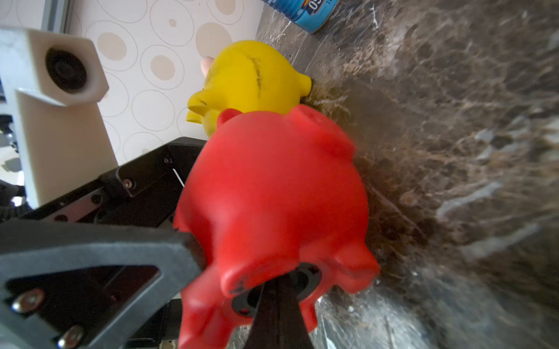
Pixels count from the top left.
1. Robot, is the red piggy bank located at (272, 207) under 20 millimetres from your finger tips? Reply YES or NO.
NO.
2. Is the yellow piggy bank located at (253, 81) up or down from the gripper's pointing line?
Up.
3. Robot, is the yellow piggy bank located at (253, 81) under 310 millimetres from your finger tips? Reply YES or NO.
YES.
